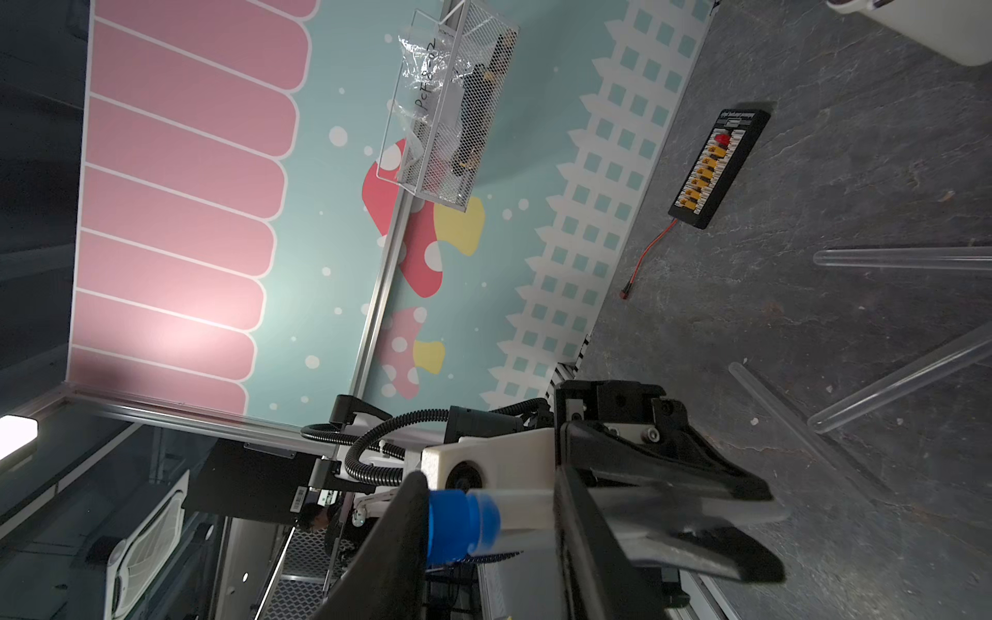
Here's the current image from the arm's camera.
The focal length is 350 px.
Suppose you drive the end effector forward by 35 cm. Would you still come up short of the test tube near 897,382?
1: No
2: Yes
1
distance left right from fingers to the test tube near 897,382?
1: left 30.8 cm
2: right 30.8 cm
2
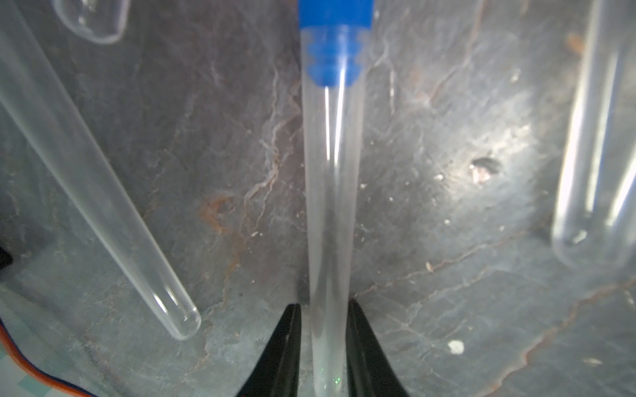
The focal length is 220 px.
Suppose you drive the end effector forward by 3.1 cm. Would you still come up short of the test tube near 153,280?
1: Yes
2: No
2
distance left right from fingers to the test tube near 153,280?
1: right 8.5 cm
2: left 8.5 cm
2
